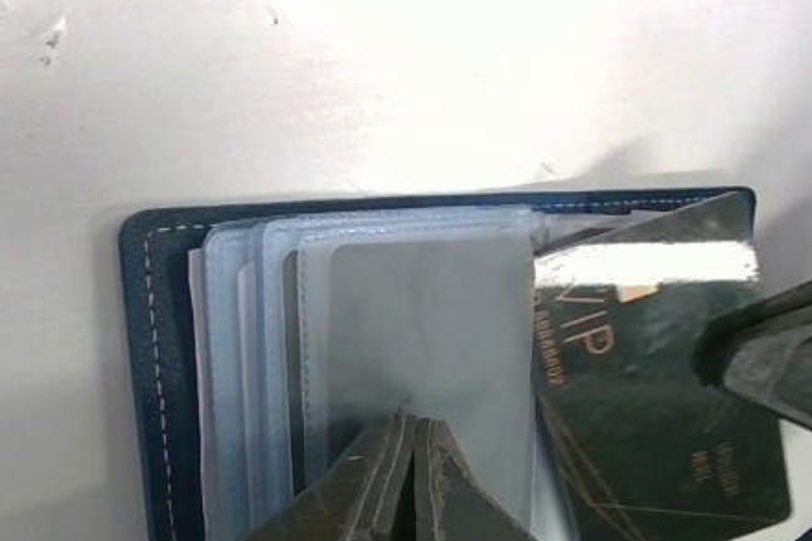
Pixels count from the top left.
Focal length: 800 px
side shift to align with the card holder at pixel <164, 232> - left 4.0 cm
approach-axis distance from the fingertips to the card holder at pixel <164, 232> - 1.3 cm
